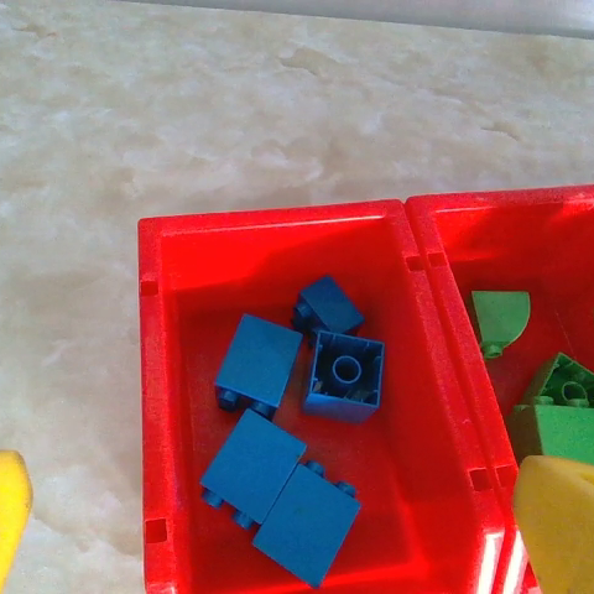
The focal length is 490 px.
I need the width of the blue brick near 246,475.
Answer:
3.1 cm.
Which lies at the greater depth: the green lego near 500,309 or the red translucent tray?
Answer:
The green lego.
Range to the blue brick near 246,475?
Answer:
20.9 cm.
